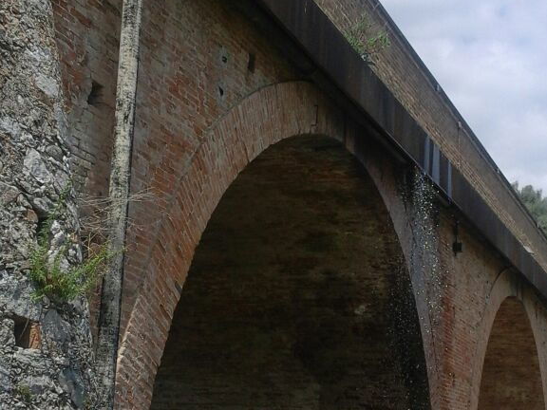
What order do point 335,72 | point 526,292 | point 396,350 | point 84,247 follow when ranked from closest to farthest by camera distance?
point 84,247 → point 335,72 → point 396,350 → point 526,292

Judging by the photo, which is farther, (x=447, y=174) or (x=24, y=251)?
(x=447, y=174)

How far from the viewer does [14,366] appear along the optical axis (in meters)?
2.94

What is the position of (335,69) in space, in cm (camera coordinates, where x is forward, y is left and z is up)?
(684, -44, 95)

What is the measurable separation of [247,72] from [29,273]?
3183mm

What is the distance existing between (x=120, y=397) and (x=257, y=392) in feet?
18.9

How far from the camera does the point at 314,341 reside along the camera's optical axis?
386 inches

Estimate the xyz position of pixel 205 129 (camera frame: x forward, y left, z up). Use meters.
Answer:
(5.35, 0.37, 0.41)

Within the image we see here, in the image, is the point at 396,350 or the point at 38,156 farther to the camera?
the point at 396,350

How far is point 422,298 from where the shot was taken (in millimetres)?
9277

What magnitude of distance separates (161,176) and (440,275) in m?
5.58

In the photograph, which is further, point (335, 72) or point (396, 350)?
point (396, 350)

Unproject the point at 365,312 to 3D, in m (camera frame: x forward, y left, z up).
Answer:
(9.43, -0.89, -1.05)

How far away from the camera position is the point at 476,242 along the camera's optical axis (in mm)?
11287

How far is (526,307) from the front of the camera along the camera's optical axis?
14.0 meters

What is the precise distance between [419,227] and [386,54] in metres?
1.67

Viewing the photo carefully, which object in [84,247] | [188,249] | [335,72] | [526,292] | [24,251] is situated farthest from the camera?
[526,292]

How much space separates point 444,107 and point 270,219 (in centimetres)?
327

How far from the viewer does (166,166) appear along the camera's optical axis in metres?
4.91

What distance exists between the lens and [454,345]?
10262 mm

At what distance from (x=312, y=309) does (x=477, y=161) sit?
4.04 metres

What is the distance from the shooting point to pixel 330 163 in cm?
775

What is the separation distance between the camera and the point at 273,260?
9.35 metres
